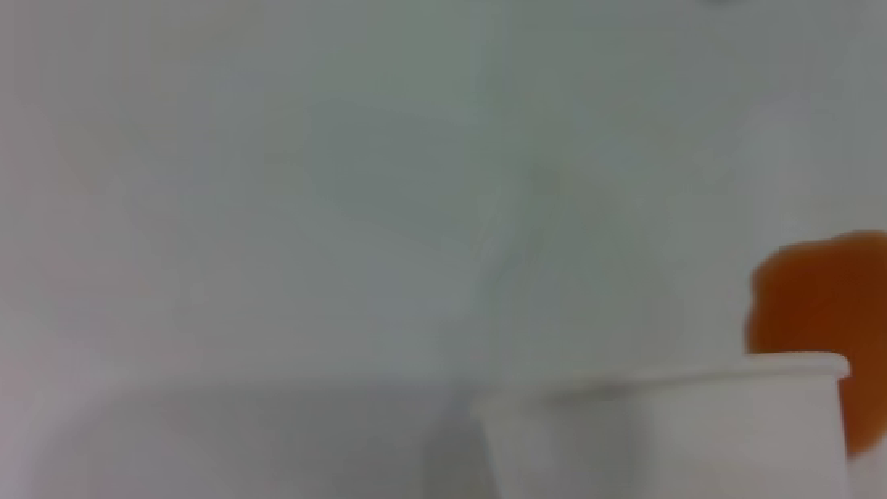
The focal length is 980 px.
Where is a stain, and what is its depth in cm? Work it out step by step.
Position in the image: (849, 322)
Opposite edges: (818, 242), (863, 453)
Apparent size = √((863 - 818)² + (453 - 242)²) = 216 px
Physical size ≈ 5.2 cm
Depth = focal length × physical size / apparent size = 980 × 5.2 / 216 = 23.6 cm
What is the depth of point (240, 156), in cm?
25.8
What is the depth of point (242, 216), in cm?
25.2
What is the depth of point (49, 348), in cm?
23.8
